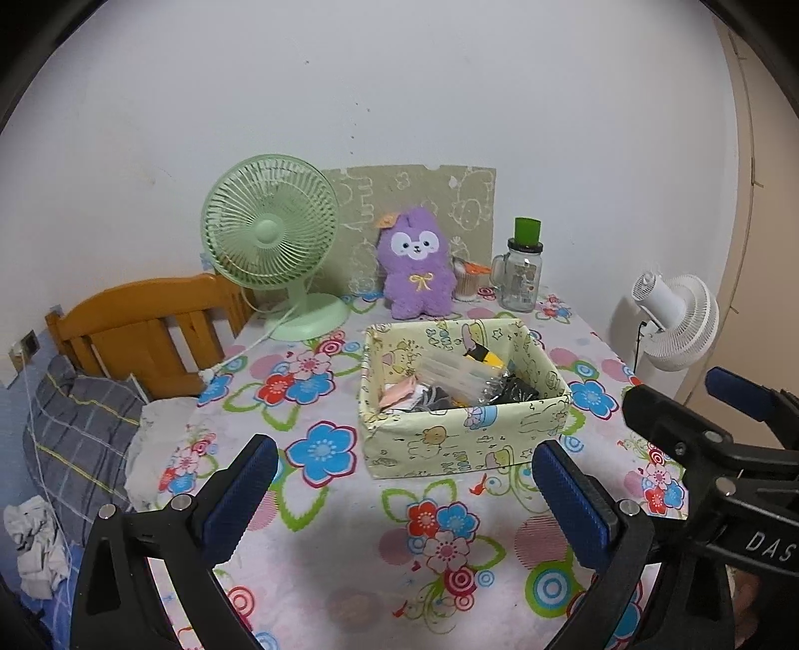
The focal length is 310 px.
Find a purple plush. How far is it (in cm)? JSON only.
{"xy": [412, 249], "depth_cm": 55.5}
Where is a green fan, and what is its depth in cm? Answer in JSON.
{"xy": [270, 215], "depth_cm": 37.0}
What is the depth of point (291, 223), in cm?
39.3
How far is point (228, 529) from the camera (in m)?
0.07
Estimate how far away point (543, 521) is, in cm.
24.4
